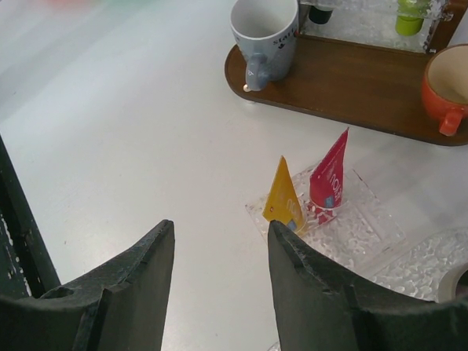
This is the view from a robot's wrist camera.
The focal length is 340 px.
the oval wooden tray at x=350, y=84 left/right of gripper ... right
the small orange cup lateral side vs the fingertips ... right
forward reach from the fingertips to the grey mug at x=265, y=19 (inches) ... 11.2
